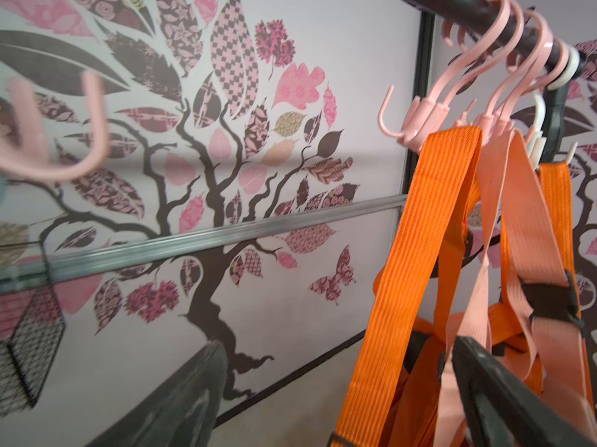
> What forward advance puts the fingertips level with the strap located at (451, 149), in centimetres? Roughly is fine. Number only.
14
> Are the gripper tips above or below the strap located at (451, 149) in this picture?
below
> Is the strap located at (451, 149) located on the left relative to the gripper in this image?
no
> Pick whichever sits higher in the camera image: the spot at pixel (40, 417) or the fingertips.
the fingertips
